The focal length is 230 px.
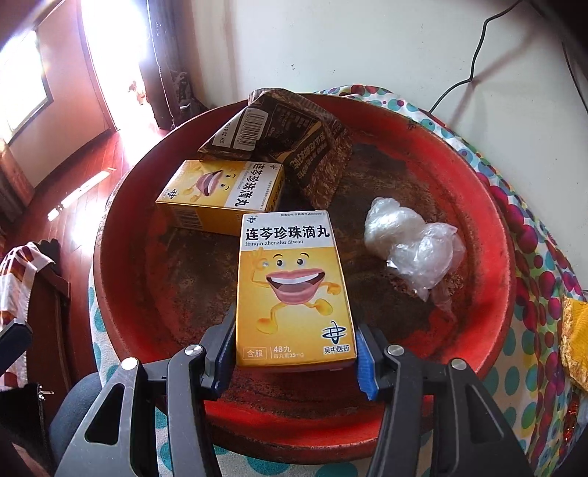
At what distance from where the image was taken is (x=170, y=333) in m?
0.12

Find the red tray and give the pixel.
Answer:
[493,228]

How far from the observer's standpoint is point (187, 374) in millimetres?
62

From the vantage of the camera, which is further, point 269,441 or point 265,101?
point 265,101

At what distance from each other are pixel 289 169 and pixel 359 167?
3.39 inches

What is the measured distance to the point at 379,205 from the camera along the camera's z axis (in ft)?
0.43

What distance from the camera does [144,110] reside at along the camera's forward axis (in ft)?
6.01

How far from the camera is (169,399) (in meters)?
0.05

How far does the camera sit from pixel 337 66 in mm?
388

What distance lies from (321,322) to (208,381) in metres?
0.05

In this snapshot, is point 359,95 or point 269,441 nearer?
point 269,441

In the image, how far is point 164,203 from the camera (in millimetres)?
141

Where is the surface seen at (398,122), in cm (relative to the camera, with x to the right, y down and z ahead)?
(12.2, -14.8, 21.2)

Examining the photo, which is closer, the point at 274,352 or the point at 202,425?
the point at 202,425

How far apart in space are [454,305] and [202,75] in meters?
1.88

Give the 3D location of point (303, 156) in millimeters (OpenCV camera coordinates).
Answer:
(8, -69, 160)

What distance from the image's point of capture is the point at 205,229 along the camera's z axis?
0.522ft

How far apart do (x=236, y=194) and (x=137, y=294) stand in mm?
99

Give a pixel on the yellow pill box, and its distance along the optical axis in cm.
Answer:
(294,290), 10.3 cm
